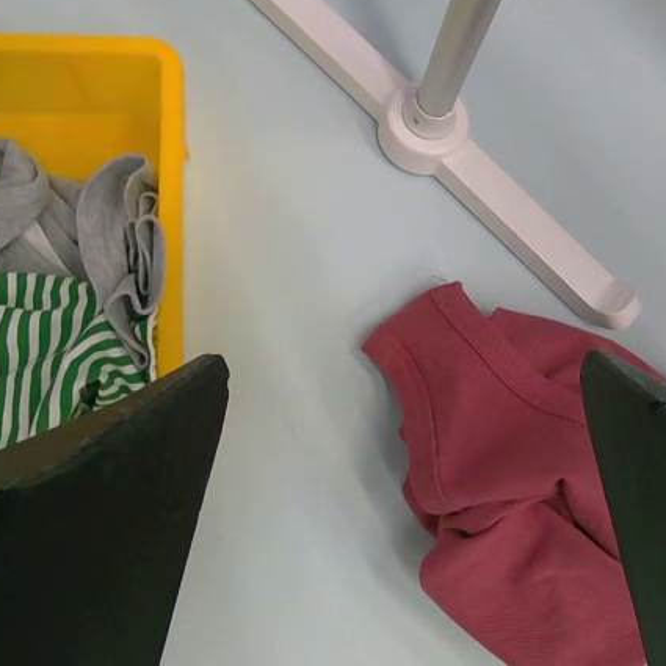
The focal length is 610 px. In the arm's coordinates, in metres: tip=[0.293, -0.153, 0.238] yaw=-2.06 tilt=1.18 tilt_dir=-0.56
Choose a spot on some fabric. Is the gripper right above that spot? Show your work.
Fabric: pixel (524, 571)
Spot straight below the gripper: (341, 435)
Error right in the picture ≈ 0.092 m
Error up in the picture ≈ -0.071 m
Picture right, in the arm's axes = (cos(yaw), sin(yaw)) = (cos(-2.06), sin(-2.06)) = (-0.470, -0.883)
Picture up, in the arm's axes = (-sin(yaw), cos(yaw)) = (0.883, -0.470)
Move = error right × picture right + error up × picture up = 0.092 × (-0.470, -0.883) + (-0.071) × (0.883, -0.470) = (-0.106, -0.048) m
New position = tip + move = (0.293, -0.153) + (-0.106, -0.048) = (0.187, -0.201) m
Distance to move = √((-0.106)² + (-0.048)²) = 0.116 m
Lined up (within 0.02 m)? 0.116 ≥ 0.02, so no
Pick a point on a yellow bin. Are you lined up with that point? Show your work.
Yellow bin: pixel (82, 101)
Spot straight below the gripper: (341, 435)
Error right in the picture ≈ -0.166 m
Error up in the picture ≈ 0.196 m
Picture right, in the arm's axes = (cos(yaw), sin(yaw)) = (cos(-2.06), sin(-2.06)) = (-0.470, -0.883)
Picture up, in the arm's axes = (-sin(yaw), cos(yaw)) = (0.883, -0.470)
Move = error right × picture right + error up × picture up = -0.166 × (-0.470, -0.883) + 0.196 × (0.883, -0.470) = (0.251, 0.054) m
New position = tip + move = (0.293, -0.153) + (0.251, 0.054) = (0.544, -0.099) m
Distance to move = √(0.251² + 0.054²) = 0.257 m
Lined up (within 0.02 m)? 0.257 ≥ 0.02, so no
